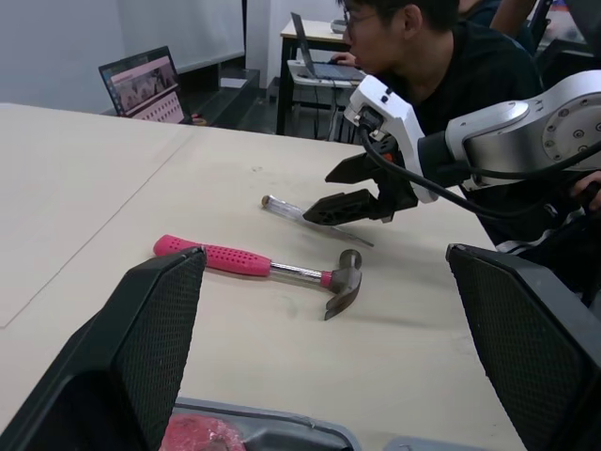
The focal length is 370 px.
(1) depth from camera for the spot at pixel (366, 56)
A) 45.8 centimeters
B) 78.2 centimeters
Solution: B) 78.2 centimeters
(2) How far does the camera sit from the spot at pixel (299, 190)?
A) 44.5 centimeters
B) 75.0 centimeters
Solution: A) 44.5 centimeters
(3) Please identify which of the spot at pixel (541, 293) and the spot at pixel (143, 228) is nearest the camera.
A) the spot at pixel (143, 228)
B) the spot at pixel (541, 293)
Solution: B) the spot at pixel (541, 293)
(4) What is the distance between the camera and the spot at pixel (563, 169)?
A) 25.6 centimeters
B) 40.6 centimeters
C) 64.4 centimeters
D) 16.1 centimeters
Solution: A) 25.6 centimeters
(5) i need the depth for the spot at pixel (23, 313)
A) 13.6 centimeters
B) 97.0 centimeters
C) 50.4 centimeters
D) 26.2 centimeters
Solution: D) 26.2 centimeters
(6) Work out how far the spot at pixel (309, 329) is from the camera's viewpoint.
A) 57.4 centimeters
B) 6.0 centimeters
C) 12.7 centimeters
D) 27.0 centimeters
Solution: D) 27.0 centimeters
